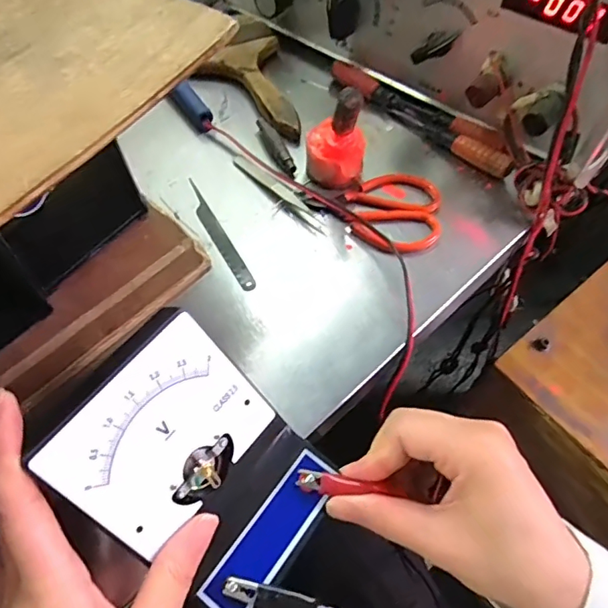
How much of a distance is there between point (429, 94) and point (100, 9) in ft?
0.95

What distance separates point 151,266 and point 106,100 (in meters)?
0.14

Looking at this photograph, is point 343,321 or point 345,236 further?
point 345,236

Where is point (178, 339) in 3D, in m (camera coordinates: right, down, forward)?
(-0.061, 0.017, 0.237)

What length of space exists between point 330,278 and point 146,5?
20.4 centimetres

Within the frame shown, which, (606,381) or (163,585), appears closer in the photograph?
(163,585)

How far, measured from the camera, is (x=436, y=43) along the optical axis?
400 mm

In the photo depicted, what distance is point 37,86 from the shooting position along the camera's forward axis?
0.24m

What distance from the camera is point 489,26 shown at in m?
0.38

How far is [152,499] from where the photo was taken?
23.0 cm

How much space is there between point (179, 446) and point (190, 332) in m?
0.06

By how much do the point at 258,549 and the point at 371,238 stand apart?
0.740 feet

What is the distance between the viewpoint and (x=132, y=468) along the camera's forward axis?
224 mm

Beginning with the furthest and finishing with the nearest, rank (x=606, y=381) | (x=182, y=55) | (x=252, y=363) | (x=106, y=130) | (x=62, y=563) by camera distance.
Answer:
(x=606, y=381) → (x=252, y=363) → (x=182, y=55) → (x=106, y=130) → (x=62, y=563)

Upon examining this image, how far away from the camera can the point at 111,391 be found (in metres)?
0.22

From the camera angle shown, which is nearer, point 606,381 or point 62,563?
point 62,563

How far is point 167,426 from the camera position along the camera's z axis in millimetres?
233

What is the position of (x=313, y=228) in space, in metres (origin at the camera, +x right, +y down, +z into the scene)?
(0.007, -0.060, 0.385)

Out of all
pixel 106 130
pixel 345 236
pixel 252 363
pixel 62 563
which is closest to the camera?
pixel 62 563

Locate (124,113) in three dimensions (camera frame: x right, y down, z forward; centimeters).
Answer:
(-8.5, -9.0, 23.3)

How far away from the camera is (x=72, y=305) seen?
0.34 meters

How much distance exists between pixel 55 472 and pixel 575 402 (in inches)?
16.19

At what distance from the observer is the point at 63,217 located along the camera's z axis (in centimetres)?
34.9
